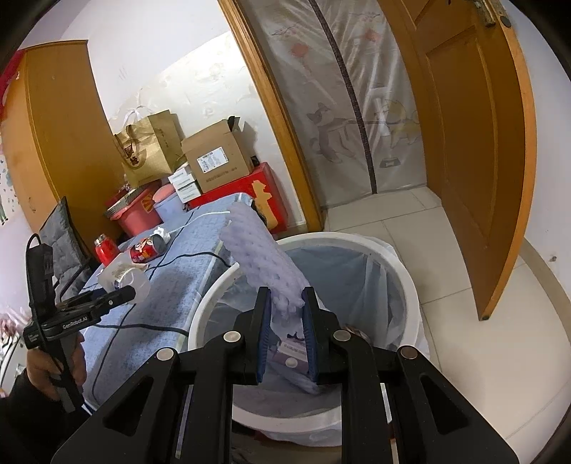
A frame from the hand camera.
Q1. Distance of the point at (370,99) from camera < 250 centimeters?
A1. Yes.

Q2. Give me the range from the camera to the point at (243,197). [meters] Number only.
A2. 0.581

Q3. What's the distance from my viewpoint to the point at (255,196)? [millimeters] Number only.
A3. 968

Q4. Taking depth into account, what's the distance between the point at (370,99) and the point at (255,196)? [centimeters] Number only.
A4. 88.7

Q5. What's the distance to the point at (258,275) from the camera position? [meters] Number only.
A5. 0.137

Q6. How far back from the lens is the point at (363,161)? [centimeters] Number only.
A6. 125.6

